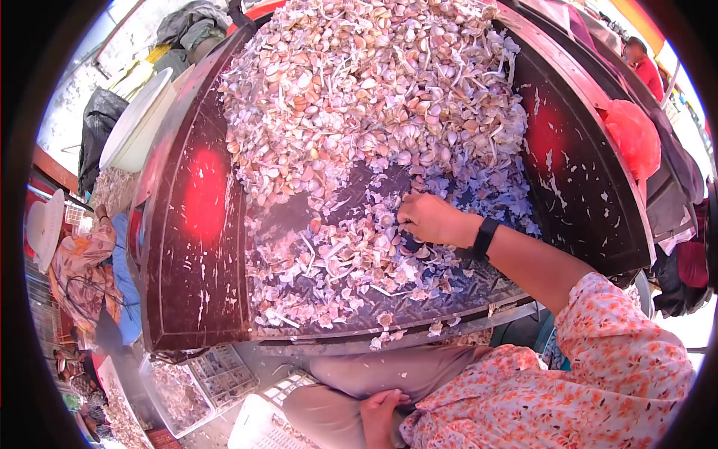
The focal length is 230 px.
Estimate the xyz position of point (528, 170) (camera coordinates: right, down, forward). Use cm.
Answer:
(30.4, -13.1, 36.4)

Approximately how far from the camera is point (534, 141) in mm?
315

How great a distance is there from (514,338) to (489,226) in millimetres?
475

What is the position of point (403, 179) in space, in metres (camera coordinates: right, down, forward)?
(0.057, -0.112, 0.438)

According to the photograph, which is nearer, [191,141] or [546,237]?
[191,141]

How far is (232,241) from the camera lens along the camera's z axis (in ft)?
1.311

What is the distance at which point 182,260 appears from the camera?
10.14 inches

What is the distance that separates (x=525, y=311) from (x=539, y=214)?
0.187 meters

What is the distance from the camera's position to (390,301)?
1.229ft

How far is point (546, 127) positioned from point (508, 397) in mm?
400

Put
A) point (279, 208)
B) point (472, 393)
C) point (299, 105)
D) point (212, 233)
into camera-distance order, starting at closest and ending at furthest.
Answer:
1. point (472, 393)
2. point (212, 233)
3. point (299, 105)
4. point (279, 208)

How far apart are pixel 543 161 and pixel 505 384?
0.364 meters

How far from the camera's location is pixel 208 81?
31.5 centimetres

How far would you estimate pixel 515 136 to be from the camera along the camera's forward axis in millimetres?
328

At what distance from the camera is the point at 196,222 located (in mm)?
298

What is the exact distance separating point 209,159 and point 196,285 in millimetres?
236

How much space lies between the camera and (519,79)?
280 mm

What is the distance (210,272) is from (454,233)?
1.304ft

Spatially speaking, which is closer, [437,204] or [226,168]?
[437,204]

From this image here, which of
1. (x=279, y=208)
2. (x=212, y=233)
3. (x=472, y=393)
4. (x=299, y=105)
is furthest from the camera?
(x=279, y=208)

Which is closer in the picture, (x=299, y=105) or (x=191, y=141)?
(x=191, y=141)

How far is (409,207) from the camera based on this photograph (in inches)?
13.83

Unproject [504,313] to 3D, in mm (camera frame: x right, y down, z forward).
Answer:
(237, 139, 352)
